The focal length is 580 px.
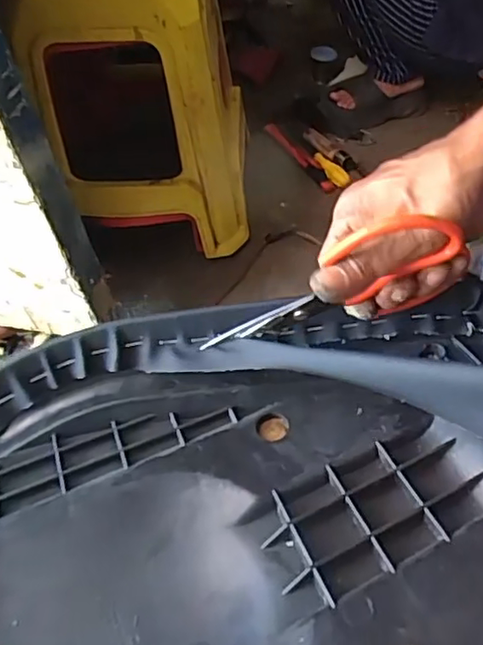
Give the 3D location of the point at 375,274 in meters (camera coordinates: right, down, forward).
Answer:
(0.076, -0.029, 0.324)

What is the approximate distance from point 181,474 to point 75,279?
1.521 ft

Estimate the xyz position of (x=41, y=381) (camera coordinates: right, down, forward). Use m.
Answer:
(-0.123, 0.031, 0.393)

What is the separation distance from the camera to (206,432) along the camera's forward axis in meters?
0.391

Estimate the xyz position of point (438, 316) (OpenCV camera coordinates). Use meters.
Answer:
(0.136, -0.007, 0.399)

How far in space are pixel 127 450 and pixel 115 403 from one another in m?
0.032

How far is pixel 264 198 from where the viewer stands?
1.087 meters

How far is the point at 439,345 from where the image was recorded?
40.4 centimetres

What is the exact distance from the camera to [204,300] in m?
1.033

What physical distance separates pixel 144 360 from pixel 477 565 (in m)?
0.219

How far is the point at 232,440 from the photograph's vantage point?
1.248ft

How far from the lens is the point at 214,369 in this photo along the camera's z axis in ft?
1.260

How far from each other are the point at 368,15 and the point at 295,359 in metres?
0.961

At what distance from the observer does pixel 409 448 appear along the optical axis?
0.377 meters

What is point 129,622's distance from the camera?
0.335 m

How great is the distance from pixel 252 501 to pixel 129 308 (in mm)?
663

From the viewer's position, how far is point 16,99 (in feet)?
1.848

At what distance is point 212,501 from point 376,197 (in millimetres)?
196
